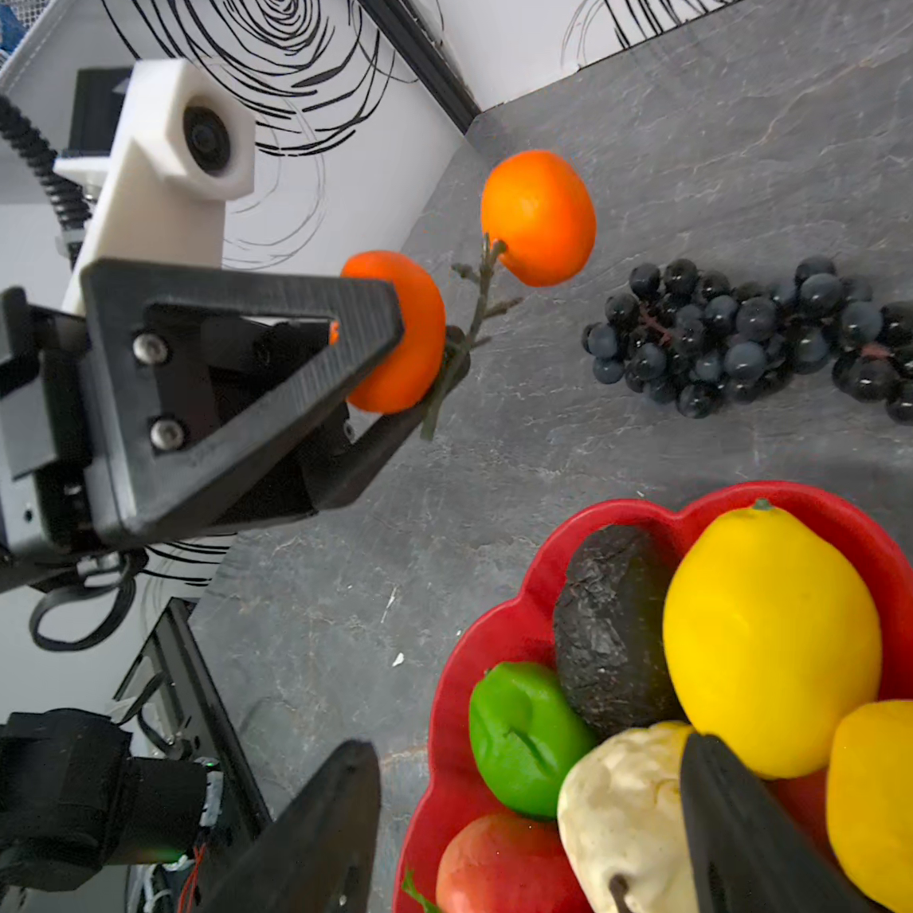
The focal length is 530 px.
If a horizontal line swept up the image from its bottom edge, which would it touch first, the dark avocado or the red apple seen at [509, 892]?
[A] the red apple [B] the dark avocado
Answer: A
With y measured upward from the image's bottom edge, which of the red apple or the lemon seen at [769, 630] comes first when sorting by y descending?
[A] the red apple [B] the lemon
Answer: B
If the lemon and the dark avocado were packed in a box in reverse order from how the photo shows them, which side would the lemon be on, right or left?
[A] left [B] right
Answer: A
If you widened the canvas to add room next to the red apple on the side away from the lemon, which edge would you extend, right or left?
[A] left [B] right
Answer: A
Relative to the dark avocado, is steering to the left a move toward or away from it?
[A] toward [B] away from
Answer: B
